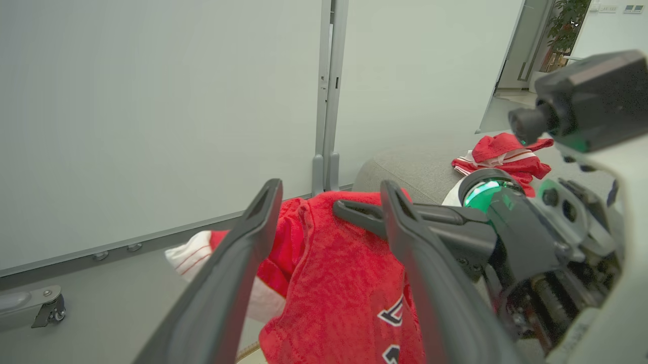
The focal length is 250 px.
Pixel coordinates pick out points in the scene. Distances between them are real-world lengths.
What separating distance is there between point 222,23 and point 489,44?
44.28 inches

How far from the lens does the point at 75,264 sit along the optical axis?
701mm

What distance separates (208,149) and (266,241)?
2.311 feet

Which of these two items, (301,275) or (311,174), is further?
(311,174)

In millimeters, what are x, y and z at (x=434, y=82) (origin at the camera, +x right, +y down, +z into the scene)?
(454, -463, 1015)

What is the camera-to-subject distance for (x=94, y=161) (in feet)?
1.906

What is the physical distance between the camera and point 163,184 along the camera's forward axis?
68.8 centimetres

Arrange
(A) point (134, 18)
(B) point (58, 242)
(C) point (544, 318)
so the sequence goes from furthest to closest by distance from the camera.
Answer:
1. (B) point (58, 242)
2. (A) point (134, 18)
3. (C) point (544, 318)

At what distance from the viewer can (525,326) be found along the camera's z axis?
11.9 centimetres

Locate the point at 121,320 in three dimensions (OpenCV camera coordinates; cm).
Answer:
(-50.8, 31.8, 59.0)

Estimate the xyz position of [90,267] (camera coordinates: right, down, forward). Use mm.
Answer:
(-710, 226, 713)

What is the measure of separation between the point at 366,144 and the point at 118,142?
792 millimetres

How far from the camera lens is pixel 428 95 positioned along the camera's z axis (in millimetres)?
1034

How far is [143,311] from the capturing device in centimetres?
61.6

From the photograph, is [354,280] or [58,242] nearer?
[354,280]

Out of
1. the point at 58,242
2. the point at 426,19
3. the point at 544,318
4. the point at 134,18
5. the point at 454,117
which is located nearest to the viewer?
the point at 544,318

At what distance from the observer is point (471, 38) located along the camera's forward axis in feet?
3.293

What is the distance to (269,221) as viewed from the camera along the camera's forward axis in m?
0.093

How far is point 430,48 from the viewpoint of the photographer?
92.5 cm

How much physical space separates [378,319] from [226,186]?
2.409 feet

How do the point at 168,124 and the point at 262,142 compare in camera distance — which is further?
the point at 262,142

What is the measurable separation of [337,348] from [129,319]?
707mm

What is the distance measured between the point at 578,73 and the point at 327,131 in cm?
80.5
